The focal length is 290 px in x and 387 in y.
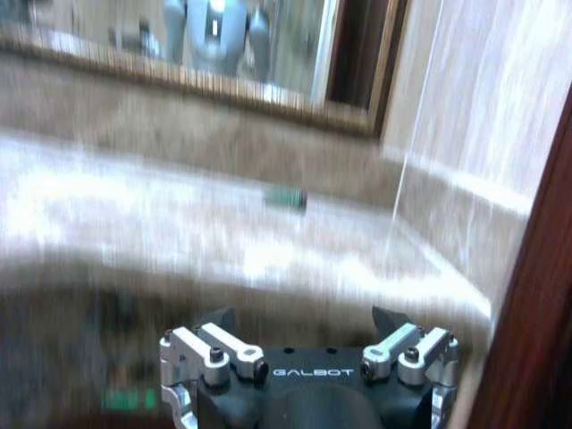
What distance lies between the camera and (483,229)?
38.7 centimetres

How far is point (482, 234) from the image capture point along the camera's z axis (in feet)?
1.275

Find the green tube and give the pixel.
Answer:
(286, 199)
